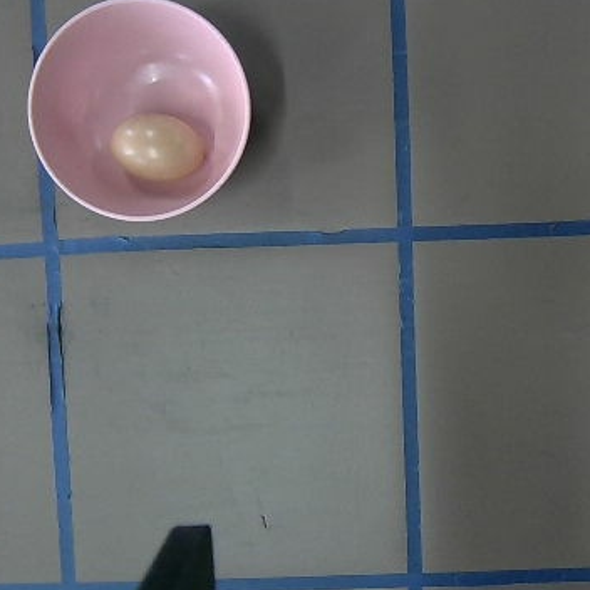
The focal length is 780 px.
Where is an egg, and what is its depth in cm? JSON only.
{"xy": [158, 144], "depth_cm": 48.5}
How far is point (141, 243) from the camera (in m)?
0.53
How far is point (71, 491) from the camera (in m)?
0.54
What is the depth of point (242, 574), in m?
0.54
